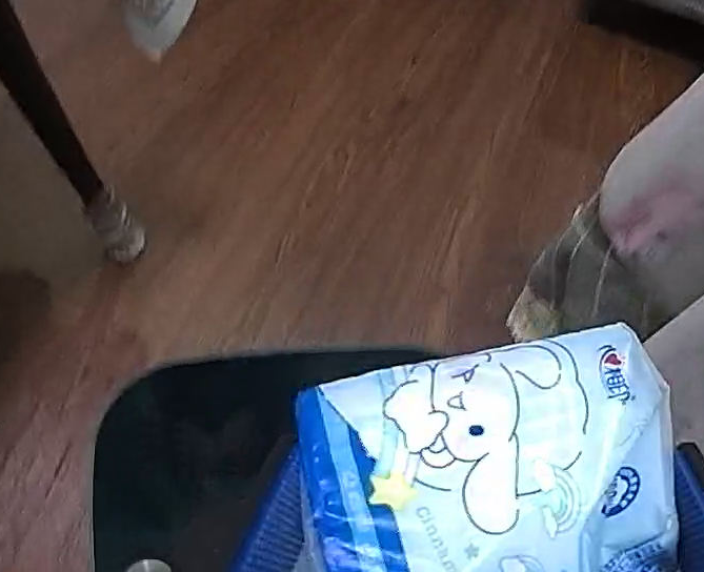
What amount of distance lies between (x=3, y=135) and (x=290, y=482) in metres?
0.957

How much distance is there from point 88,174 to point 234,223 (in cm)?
19.8

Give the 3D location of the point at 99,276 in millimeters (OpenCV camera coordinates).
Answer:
(-300, -11, 721)

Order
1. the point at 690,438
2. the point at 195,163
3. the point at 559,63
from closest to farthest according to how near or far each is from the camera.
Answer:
the point at 690,438
the point at 195,163
the point at 559,63

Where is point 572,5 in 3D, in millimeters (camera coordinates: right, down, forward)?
(413, -555, 1129)

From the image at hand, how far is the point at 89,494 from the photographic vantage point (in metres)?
0.293

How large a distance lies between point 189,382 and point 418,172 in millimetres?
547

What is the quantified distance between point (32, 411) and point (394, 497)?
628 mm

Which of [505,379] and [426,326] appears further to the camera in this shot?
[426,326]

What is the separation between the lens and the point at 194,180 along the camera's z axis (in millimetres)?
813

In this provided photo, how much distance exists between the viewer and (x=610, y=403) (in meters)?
0.109

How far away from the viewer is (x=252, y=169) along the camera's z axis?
0.826m

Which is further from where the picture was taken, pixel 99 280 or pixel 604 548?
pixel 99 280

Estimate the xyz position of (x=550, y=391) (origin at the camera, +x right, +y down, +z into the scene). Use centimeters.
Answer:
(3.6, 2.0, 11.5)

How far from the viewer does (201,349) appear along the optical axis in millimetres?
671

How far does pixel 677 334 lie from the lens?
21.7 cm

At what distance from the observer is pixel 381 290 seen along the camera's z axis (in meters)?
0.719

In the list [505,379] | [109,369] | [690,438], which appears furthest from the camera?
[109,369]

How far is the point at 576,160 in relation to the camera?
85.8 centimetres

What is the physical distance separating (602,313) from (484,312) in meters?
0.365

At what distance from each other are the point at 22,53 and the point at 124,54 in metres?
0.522

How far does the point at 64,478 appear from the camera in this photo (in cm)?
58.0
